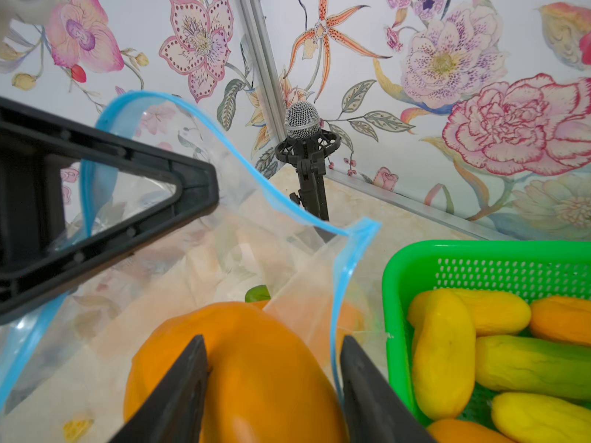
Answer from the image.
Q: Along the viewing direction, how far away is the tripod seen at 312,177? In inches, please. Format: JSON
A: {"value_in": 12.5}
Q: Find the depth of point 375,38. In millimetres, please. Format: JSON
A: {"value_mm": 367}
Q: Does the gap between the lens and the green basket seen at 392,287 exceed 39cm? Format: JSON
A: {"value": false}
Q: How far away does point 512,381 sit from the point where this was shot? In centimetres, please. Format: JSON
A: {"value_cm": 26.3}
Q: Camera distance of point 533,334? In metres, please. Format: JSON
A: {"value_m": 0.296}
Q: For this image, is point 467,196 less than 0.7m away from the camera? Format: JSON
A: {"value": true}
